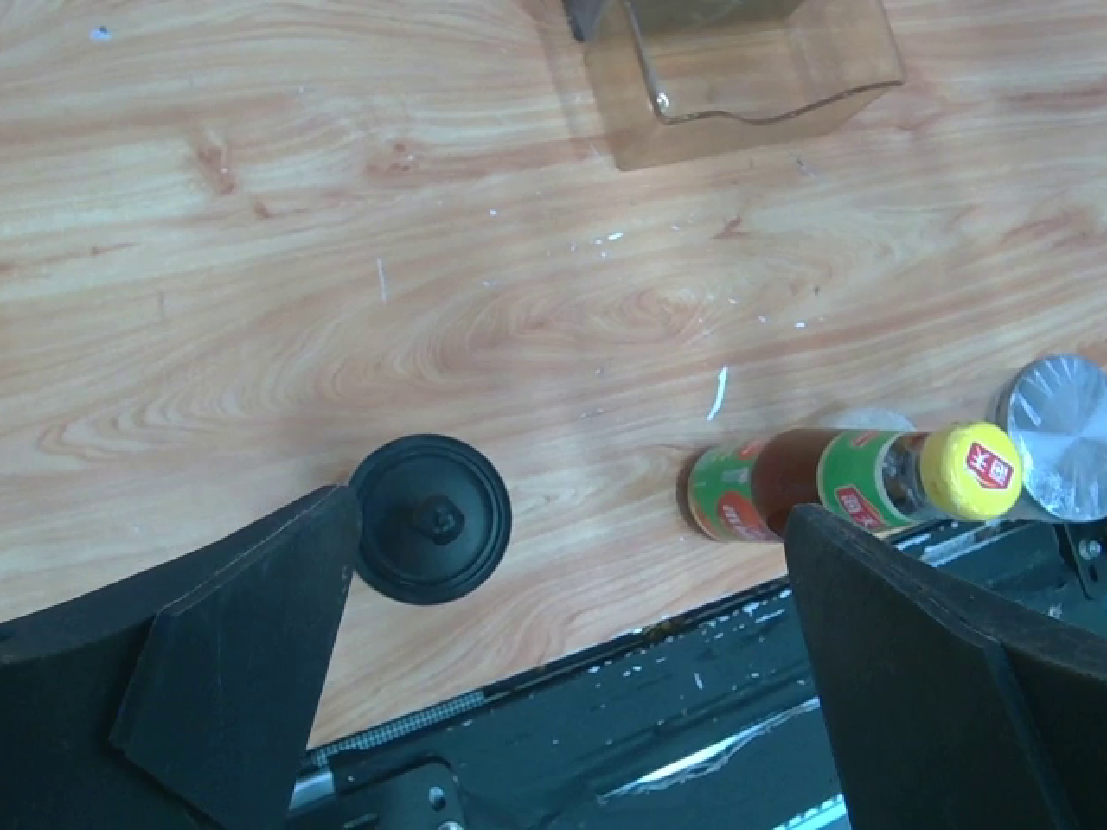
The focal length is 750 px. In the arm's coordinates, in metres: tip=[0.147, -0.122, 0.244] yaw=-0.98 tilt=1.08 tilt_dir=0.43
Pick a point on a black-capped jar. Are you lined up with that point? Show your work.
Black-capped jar: pixel (433, 517)
Spot straight below the gripper: (469, 532)
Error right in the image ≈ -0.014 m
Error up in the image ≈ 0.004 m
Image right, in the arm's axes = (cos(yaw), sin(yaw)) = (cos(-0.98), sin(-0.98)) = (0.557, -0.830)
Image up, in the arm's axes = (-sin(yaw), cos(yaw)) = (0.830, 0.557)
Move = error right · image right + error up · image up = -0.014 · (0.557, -0.830) + 0.004 · (0.830, 0.557) = (-0.004, 0.014) m
New position = tip + move = (0.147, -0.122) + (-0.004, 0.014) = (0.143, -0.108) m
Length of the move = √((-0.004)² + 0.014²) = 0.015 m
Lined up (within 0.02 m)? 0.015 < 0.02, so yes
